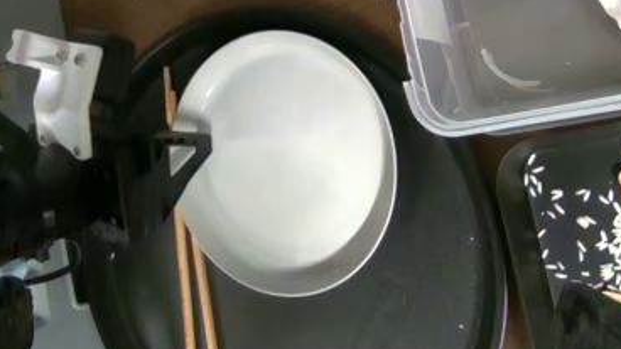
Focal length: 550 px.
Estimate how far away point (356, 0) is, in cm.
37.6
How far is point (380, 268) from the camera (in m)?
0.366
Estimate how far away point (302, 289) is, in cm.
38.0
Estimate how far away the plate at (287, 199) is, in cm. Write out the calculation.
Physical span ≈ 18.7 cm
Edge pixels: (278, 30), (296, 296)
Apparent span = √((296 − 278)² + (296 − 30)²) = 267 px
Depth = focal length × physical span ÷ apparent span = 550 × 18.7 ÷ 267 = 38.5 cm
